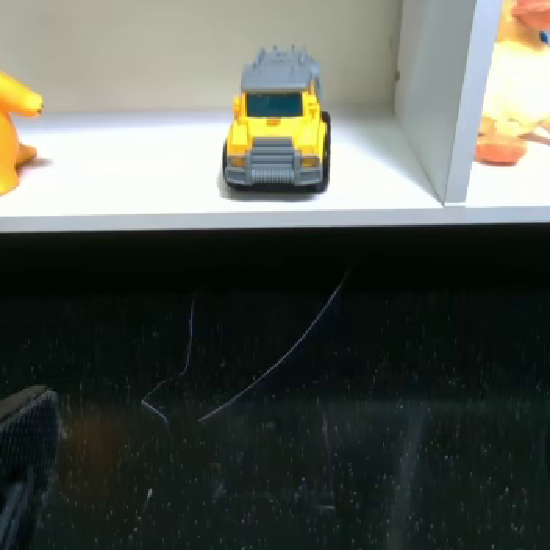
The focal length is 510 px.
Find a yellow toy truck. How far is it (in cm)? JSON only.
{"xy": [275, 153], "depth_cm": 28.5}
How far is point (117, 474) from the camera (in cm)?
26.1
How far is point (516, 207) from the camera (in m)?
0.29
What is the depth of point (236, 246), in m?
0.45
